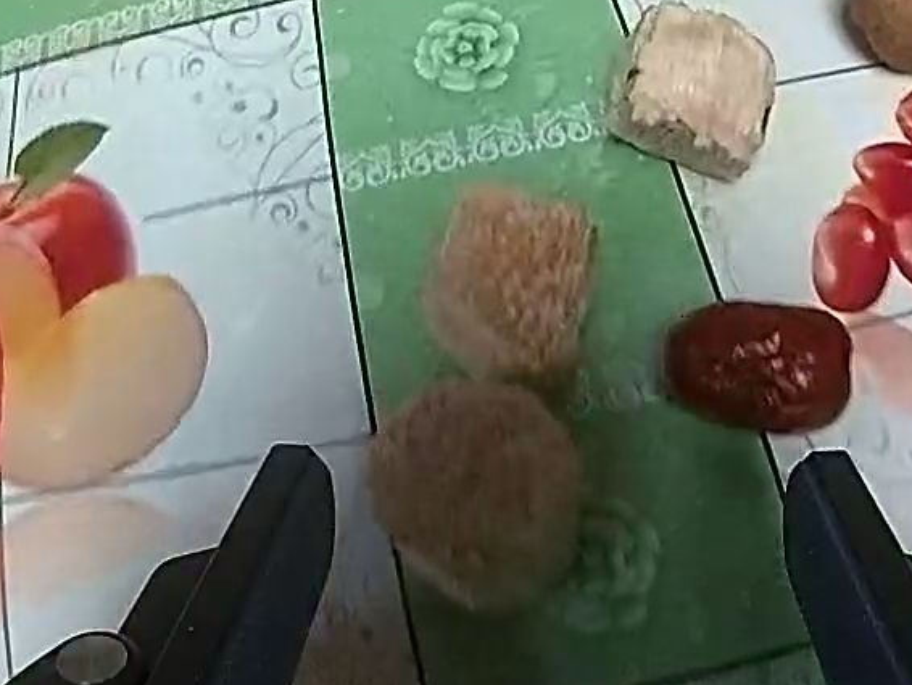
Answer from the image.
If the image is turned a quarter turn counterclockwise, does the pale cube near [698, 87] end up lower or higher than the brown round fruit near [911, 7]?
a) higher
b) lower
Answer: b
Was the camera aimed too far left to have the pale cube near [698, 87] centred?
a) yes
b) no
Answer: a
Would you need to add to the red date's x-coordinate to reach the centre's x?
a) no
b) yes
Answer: a
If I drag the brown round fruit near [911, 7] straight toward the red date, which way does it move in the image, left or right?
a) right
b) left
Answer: b
